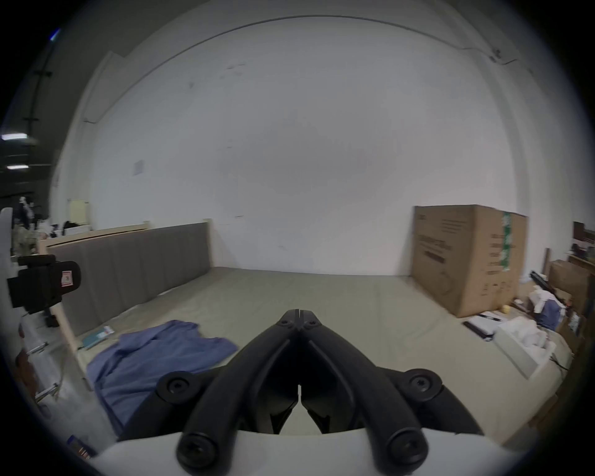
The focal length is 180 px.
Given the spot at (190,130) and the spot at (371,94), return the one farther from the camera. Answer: the spot at (190,130)
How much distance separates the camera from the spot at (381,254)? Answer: That's 112.1 cm.
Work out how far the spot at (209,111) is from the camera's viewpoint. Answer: I'd estimate 114.4 cm.
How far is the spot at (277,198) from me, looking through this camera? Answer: That's 117.5 cm.
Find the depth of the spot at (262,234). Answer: I'd say 123.2 cm.
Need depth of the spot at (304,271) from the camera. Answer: Roughly 122.6 cm from the viewpoint.
